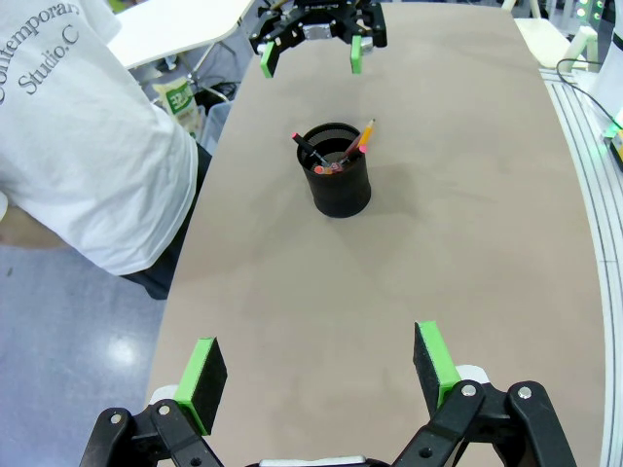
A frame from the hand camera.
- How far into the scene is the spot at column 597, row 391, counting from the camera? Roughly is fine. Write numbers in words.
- Twelve inches.
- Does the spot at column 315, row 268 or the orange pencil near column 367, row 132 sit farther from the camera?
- The spot at column 315, row 268.
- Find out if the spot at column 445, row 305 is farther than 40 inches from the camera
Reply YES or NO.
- NO.
